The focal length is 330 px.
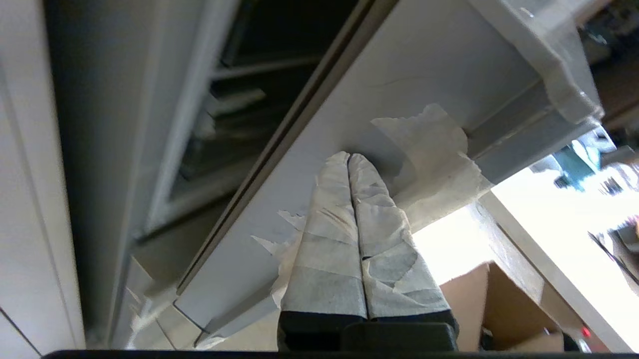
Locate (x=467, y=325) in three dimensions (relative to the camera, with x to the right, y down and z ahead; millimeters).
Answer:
(497, 482, 1085)

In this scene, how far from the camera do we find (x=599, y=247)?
2.755 ft

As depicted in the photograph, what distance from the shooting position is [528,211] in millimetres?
740

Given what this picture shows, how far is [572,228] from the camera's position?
2.626ft

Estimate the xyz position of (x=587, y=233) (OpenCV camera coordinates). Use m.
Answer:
(0.690, 0.130, 0.826)

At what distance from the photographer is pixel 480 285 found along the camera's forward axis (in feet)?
3.846

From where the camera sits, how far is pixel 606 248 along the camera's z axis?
2.842 ft

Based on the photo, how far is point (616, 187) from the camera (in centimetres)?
94.4

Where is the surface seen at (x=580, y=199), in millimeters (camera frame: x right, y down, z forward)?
(740, 47, 913)

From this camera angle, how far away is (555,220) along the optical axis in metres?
0.780

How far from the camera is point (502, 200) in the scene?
71.1 cm

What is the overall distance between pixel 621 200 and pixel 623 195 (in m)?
0.014

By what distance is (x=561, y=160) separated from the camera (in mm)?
907
